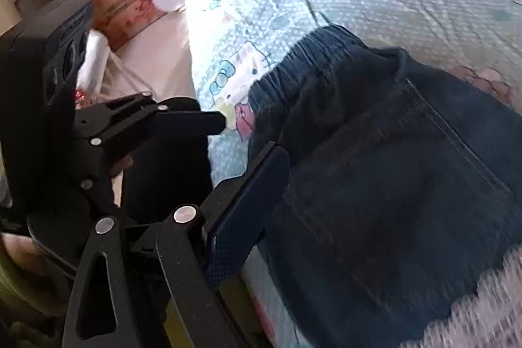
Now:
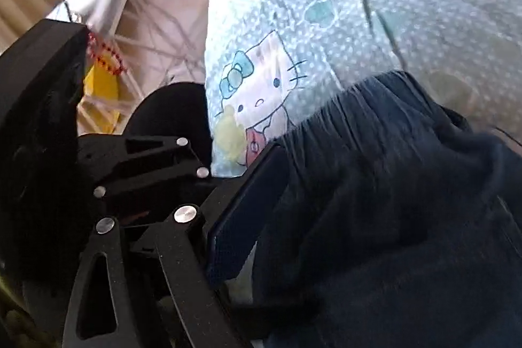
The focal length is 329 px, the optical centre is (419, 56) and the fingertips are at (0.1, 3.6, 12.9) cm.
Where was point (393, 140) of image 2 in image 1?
[334, 52]
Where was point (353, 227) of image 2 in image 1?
[314, 113]
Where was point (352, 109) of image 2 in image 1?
[306, 44]
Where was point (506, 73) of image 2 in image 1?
[414, 31]
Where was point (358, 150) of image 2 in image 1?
[313, 65]
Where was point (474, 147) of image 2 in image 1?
[388, 54]
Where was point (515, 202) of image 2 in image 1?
[420, 83]
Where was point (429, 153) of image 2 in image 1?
[356, 54]
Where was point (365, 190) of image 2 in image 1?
[320, 88]
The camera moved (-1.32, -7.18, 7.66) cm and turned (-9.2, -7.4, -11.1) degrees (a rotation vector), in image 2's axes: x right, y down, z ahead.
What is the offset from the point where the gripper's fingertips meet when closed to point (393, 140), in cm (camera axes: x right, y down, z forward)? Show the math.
In image 1: (334, 52)
Lens distortion: small
With the camera's turn undone = (334, 52) rotated by (9.2, 7.4, 11.1) degrees = (384, -13)
Shift in y = -13 - 140 = -153 px
Pixels from centre = -13 - 56 = -69 px
Depth = (focal length * move down - pixels from centre * move ahead) / shift = (329 * (-7.18) - (-69) * 7.66) / (-153) = (-2362.22 - (-528.54)) / (-153) = -1833.68 / (-153) = 12.0 cm
Right of the camera = (x - centre x) * depth / focal length = (393 - 419) * 12.0 / 329 = -0.9 cm
Down from the camera = (y - centre y) * depth / focal length = (140 - 56) * 12.0 / 329 = 3.1 cm
Offset = (right, down, depth) - fingertips = (-0.9, 3.1, 12.0) - (0.1, 3.6, 12.9) = (-1.0, -0.5, -0.9) cm
Between the fingers? yes
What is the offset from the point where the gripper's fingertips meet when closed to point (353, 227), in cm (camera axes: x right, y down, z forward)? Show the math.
In image 1: (314, 113)
Lens distortion: too large to triangulate
Estimated depth ≈ 11.1 cm
Right of the camera ≈ -2.5 cm
Down from the camera ≈ 6.5 cm
Offset = (right, down, depth) - fingertips = (-2.5, 6.5, 11.1) - (0.1, 3.6, 12.9) = (-2.6, 2.9, -1.8) cm
Between the fingers? no
